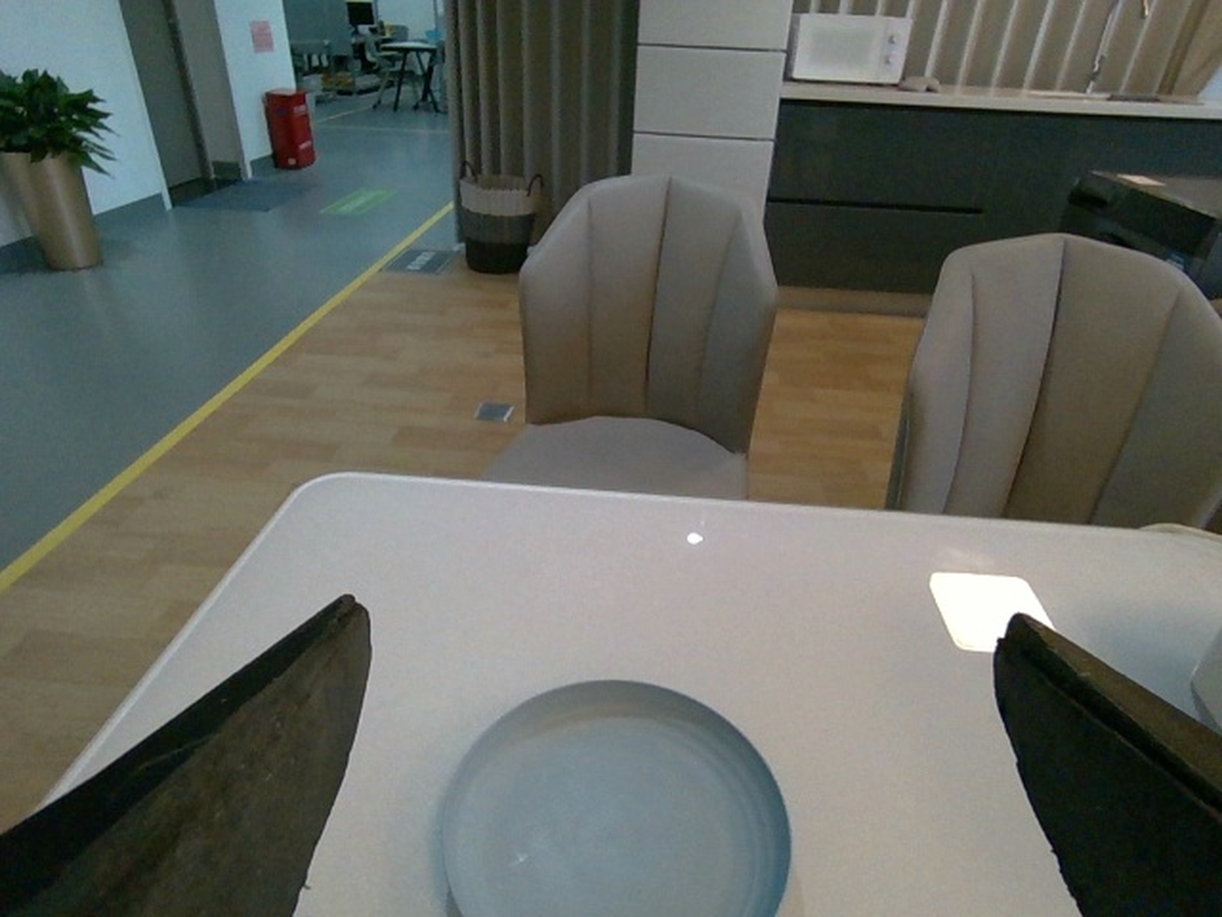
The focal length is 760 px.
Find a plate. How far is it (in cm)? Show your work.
Position in the image: (613, 797)
Edge pixels: (445, 798), (781, 798)
Apparent size = 781 − 445 = 336 px
True size ≈ 20.7 cm
Depth = focal length × true size ÷ apparent size = 760 × 20.7 ÷ 336 = 46.8 cm
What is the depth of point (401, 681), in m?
0.569
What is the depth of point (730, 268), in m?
1.295
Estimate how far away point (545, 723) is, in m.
0.525
